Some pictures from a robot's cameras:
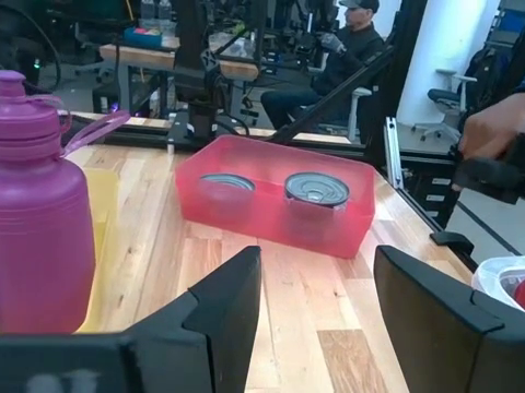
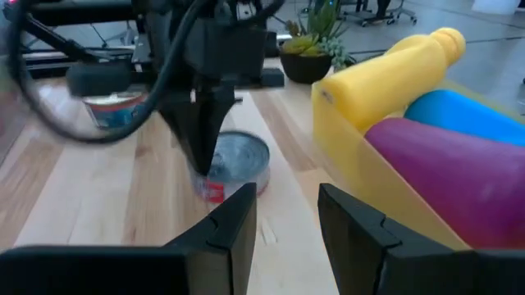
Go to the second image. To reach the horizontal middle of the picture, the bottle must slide left.
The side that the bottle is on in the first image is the left.
